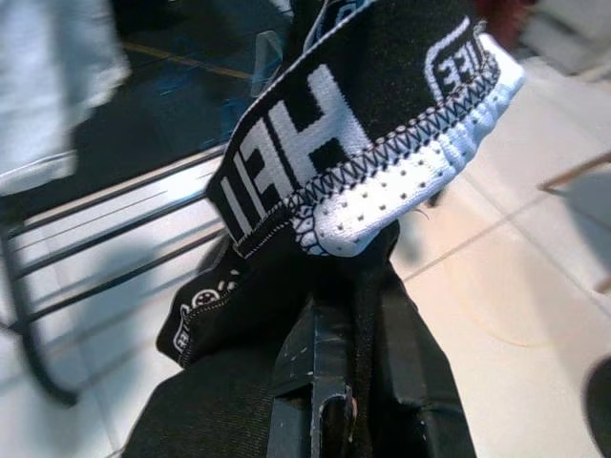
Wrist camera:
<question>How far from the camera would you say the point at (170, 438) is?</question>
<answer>3.9 in</answer>
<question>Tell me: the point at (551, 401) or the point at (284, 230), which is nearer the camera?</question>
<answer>the point at (284, 230)</answer>
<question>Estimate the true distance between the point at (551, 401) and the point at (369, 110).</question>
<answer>35.3 in</answer>
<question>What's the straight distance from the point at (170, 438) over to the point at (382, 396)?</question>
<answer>2.5 in</answer>
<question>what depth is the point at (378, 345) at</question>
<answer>2.8 in</answer>
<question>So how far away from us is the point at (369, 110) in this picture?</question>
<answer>2.7 in</answer>
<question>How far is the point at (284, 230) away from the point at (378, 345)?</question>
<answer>1.2 in</answer>
